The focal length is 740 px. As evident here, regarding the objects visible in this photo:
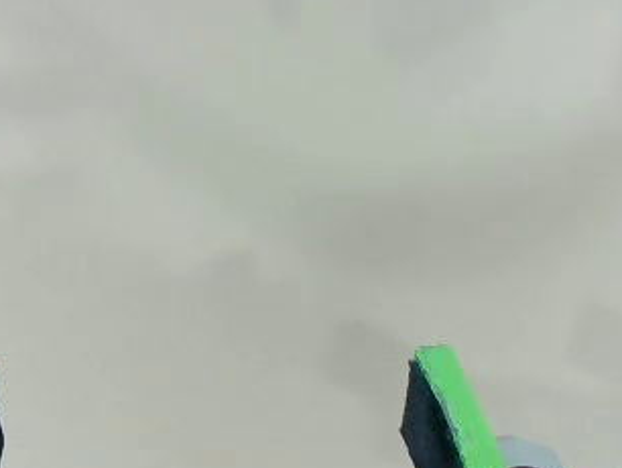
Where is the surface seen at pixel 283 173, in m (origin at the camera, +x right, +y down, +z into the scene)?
(-0.009, -0.019, 0.238)

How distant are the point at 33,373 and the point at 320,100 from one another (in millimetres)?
138

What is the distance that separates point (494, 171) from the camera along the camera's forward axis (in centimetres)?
23.9

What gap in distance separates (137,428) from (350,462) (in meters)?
0.076

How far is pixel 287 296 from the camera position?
243 mm

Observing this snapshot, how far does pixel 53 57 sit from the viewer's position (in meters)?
0.232

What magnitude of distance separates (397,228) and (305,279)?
3.4cm

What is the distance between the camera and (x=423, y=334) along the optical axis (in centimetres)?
24.5

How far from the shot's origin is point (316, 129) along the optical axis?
23.6cm

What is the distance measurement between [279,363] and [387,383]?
0.037 metres

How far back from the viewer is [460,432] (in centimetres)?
11.0

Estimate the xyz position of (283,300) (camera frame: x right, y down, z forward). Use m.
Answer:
(-0.009, 0.022, 0.243)

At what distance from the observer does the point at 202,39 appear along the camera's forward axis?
9.14 inches

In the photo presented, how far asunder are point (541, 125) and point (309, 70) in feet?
0.261

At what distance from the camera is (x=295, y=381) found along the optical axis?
0.810 feet

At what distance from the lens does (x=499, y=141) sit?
237 millimetres

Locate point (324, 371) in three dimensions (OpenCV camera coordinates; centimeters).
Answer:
(0.5, 4.6, 24.7)

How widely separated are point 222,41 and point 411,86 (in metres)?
0.063
